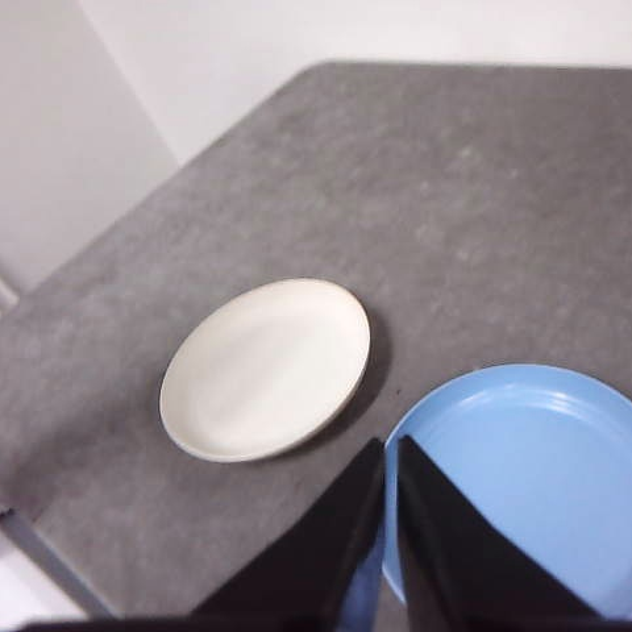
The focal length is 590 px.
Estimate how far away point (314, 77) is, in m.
0.973
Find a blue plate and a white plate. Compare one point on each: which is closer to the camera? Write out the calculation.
Blue plate: at (543, 487), depth ≈ 40.3 cm
White plate: at (265, 370), depth ≈ 55.3 cm
Comparison: 40.3 < 55.3
Closer to the camera: blue plate
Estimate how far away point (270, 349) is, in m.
0.568
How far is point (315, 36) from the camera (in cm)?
97.5
